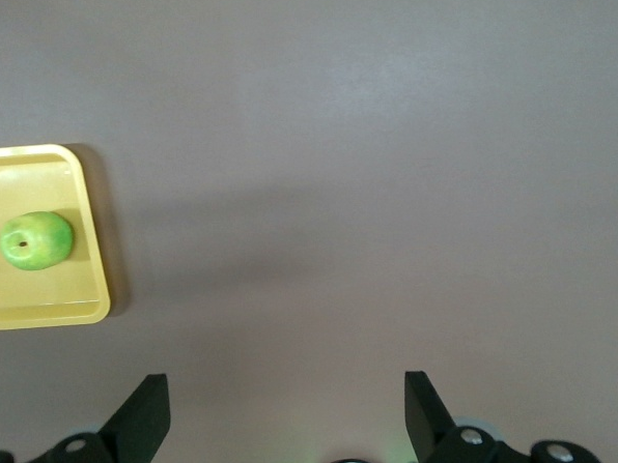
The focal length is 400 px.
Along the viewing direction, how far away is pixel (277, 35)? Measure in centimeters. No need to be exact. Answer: Pixel (277, 35) sits about 52 centimeters away.
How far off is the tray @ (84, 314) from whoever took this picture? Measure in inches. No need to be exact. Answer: Roughly 23 inches from the viewpoint.
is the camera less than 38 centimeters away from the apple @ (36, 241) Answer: no
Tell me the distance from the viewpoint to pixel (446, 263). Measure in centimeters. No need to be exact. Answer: 59 centimeters, roughly.
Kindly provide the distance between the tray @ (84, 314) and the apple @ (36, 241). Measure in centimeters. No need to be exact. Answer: It's about 13 centimeters.
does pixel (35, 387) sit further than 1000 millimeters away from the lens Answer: no
